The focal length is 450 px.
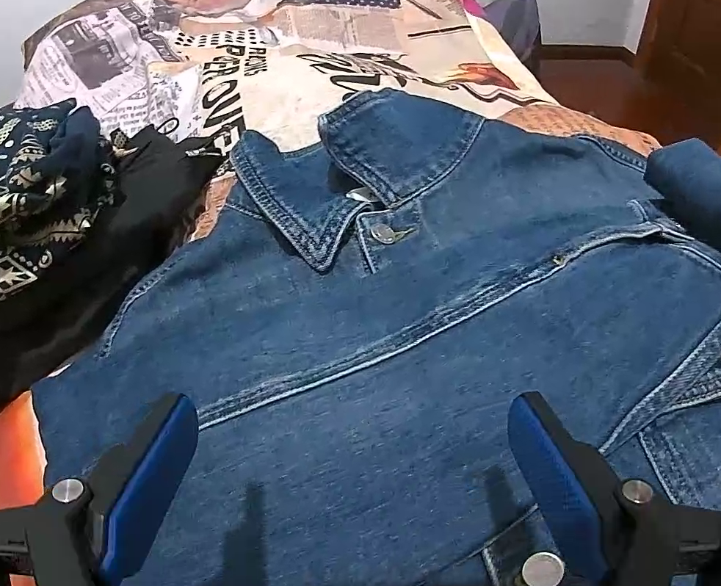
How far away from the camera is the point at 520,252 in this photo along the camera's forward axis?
0.226 meters

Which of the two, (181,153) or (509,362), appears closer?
(509,362)

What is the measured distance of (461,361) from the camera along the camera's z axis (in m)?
0.195

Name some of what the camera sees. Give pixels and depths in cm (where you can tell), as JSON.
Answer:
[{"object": "newspaper-print blanket", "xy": [279, 48]}, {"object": "blue denim jacket", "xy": [426, 334], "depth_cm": 21.0}]

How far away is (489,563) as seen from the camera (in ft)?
0.454

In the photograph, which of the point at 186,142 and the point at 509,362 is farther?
the point at 186,142

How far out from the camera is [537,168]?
27.3 centimetres

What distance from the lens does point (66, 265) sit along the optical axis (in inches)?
9.70

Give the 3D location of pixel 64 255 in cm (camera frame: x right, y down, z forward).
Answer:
(-18.6, -2.3, 23.9)

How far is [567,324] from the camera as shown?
18.8 centimetres

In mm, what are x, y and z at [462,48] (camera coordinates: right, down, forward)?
(162, -380, 618)

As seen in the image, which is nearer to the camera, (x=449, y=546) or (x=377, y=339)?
(x=449, y=546)

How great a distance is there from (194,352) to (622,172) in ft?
0.979

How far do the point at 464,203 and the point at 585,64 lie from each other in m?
2.006

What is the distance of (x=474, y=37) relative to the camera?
64.4cm

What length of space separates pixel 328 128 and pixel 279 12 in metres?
0.441

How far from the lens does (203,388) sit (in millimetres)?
214

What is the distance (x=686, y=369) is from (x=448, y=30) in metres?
0.662
